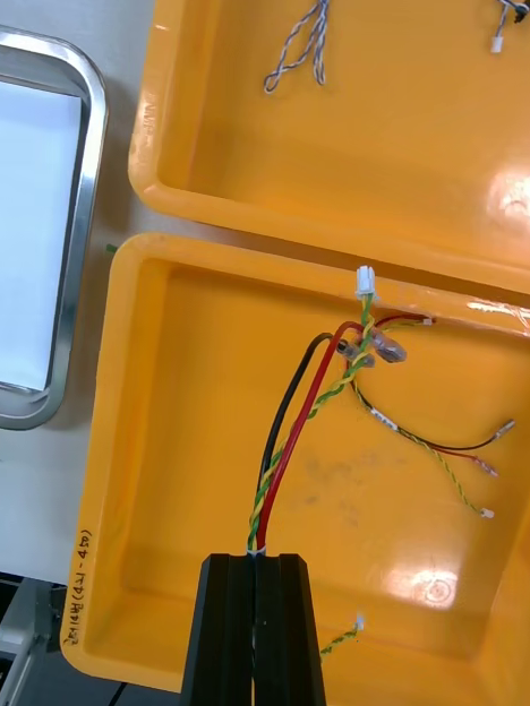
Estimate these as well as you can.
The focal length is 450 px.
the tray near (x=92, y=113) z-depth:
0.272 metres.
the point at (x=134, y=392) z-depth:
0.300 metres.
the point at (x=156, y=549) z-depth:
0.360 metres.
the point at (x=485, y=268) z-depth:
0.251 metres.
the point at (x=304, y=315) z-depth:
0.322 metres.
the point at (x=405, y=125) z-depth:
0.293 metres.
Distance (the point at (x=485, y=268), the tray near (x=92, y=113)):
0.252 metres.
